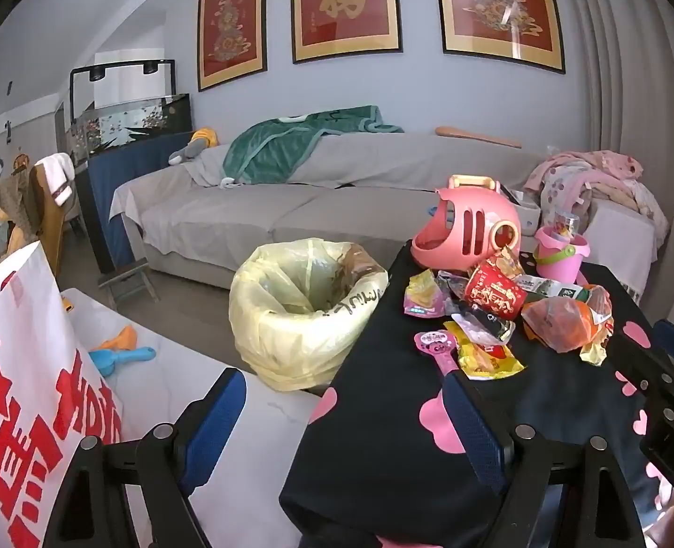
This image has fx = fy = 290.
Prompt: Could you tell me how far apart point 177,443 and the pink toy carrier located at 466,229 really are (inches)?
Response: 18.8 in.

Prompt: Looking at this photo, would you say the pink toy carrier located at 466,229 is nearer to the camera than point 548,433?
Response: No.

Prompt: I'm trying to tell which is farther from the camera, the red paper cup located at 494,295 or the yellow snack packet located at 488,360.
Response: The red paper cup.

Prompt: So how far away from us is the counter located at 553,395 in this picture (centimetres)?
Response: 23.6 cm.

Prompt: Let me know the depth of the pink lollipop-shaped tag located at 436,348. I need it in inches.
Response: 12.7 in.

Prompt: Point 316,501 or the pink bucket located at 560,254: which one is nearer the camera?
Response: Point 316,501.

